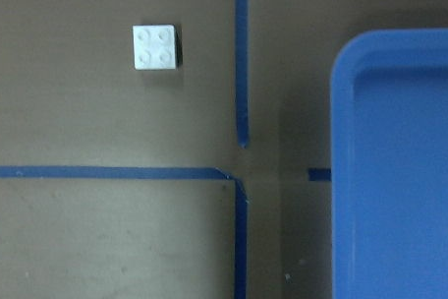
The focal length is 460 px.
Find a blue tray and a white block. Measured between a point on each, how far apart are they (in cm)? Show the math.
Blue tray: at (425, 100), depth ≈ 37.2 cm
White block: at (154, 40), depth ≈ 35.4 cm
Offset in the image plane ≈ 22.4 cm
Depth offset = 37.2 - 35.4 = 1.8 cm
Distance = sqrt(offset in the image plane^2 + depth offset^2) = sqrt(22.4^2 + 1.8^2) = 22.5 cm
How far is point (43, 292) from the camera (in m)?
0.40
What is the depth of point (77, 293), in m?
0.40
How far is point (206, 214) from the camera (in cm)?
39.0
